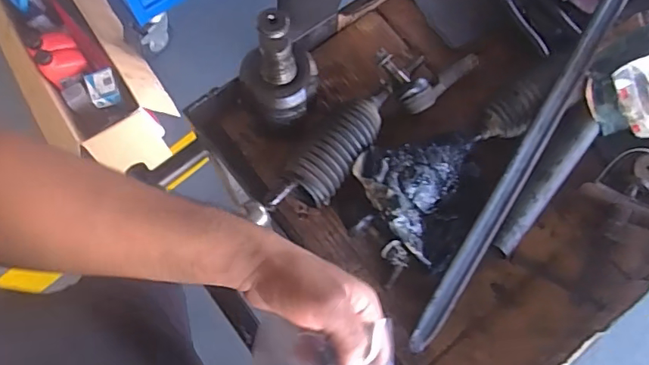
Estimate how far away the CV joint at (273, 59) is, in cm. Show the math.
Endpoints: (257, 18), (307, 107)
Real size ≈ 10.0 cm
Size in pixels = √((307 - 257)² + (107 - 18)²) = 102 px
Focal length ≈ 500 px
Distance = focal length · real size / size in pixels = 500 · 10.0 / 102 = 49.0 cm
